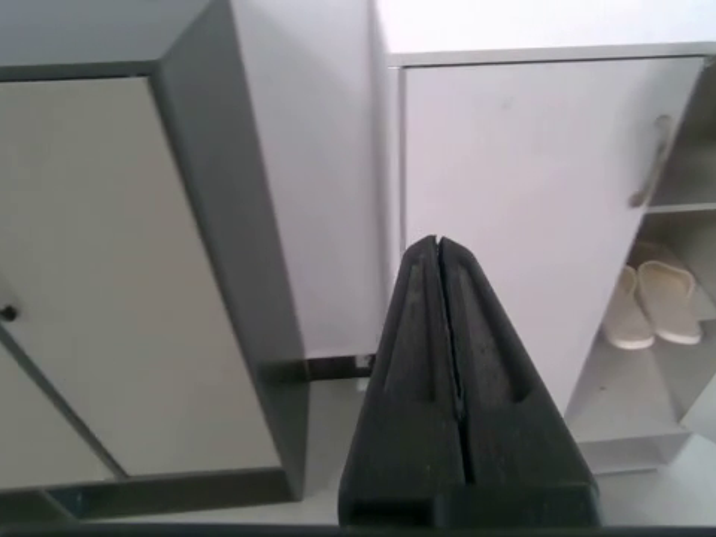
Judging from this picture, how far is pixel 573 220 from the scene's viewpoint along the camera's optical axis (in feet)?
1.500

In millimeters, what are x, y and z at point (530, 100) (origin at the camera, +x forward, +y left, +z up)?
(376, -133, 130)

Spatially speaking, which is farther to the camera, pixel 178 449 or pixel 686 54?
pixel 178 449

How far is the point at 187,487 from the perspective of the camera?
2.649ft

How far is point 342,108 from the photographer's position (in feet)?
2.150

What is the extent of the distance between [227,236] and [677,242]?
68.3 cm

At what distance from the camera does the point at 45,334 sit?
542 mm

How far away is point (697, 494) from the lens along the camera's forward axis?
0.811 m

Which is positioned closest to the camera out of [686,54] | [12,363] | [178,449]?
[686,54]

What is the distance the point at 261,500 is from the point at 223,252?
1.752 feet

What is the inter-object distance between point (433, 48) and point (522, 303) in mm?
294

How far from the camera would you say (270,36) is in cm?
59.8

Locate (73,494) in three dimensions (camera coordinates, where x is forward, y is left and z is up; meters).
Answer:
(0.832, 0.456, -0.365)

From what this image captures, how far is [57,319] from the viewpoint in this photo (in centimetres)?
52.8

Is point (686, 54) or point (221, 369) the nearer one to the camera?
point (686, 54)

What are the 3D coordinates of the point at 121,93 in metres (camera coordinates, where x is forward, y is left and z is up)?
(0.370, 0.169, 0.125)

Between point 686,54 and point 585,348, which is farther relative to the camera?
point 585,348

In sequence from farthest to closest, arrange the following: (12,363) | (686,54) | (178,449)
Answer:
(178,449), (12,363), (686,54)

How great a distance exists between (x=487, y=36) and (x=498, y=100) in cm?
4.7

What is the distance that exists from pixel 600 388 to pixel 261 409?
0.557m

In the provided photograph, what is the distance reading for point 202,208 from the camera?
0.438 meters

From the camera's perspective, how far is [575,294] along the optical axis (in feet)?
1.725

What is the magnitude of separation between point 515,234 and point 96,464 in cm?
66.0
